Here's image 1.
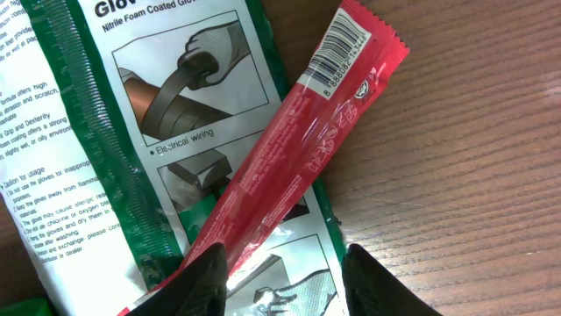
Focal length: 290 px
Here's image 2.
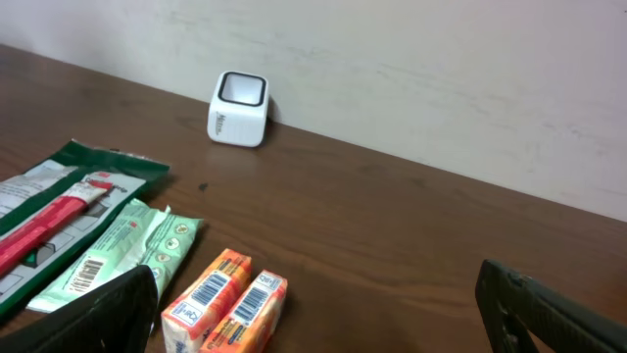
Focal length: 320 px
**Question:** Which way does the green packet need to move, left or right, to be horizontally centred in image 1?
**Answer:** right

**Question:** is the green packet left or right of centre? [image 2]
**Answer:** left

